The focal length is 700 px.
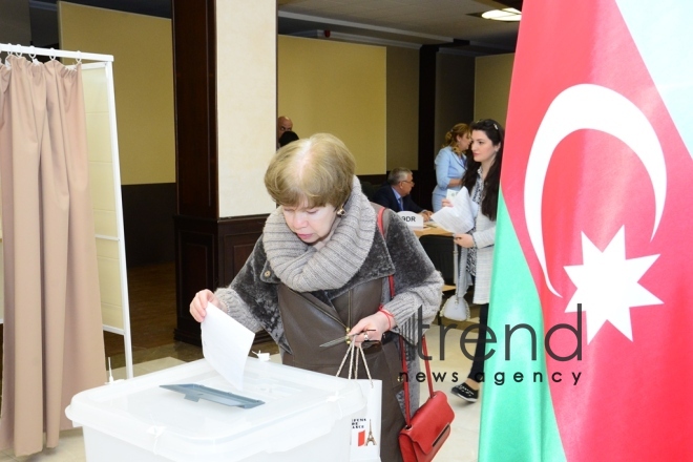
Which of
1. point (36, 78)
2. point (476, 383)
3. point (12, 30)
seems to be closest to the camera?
point (36, 78)

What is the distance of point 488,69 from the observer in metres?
12.6

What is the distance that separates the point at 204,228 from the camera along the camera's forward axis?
198 inches

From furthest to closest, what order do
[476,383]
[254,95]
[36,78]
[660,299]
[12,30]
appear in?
1. [12,30]
2. [254,95]
3. [476,383]
4. [36,78]
5. [660,299]

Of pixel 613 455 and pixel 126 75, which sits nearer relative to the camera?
pixel 613 455

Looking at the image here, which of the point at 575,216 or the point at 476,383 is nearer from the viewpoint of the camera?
the point at 575,216

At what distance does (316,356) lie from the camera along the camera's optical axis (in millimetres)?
1663

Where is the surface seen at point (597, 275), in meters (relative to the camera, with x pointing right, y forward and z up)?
(0.30, 0.85, -0.05)

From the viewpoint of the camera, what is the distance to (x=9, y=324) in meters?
3.03

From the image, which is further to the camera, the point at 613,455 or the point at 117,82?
the point at 117,82

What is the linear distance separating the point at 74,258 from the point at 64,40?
16.6ft

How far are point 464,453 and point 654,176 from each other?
271 centimetres

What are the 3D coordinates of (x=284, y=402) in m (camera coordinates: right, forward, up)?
(-0.10, 1.16, -0.28)

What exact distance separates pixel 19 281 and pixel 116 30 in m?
5.72

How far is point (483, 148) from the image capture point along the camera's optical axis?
3609 mm

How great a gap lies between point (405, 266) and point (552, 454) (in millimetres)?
874

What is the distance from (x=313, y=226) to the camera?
160 centimetres

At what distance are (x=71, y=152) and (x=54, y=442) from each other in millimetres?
1308

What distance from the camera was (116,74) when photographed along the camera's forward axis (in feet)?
26.0

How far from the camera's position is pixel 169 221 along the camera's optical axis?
9.06 meters

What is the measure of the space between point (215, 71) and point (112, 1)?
457cm

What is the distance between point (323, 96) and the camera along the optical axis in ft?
34.1

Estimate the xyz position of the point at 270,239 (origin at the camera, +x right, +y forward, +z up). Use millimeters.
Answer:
(-185, 1710, -22)
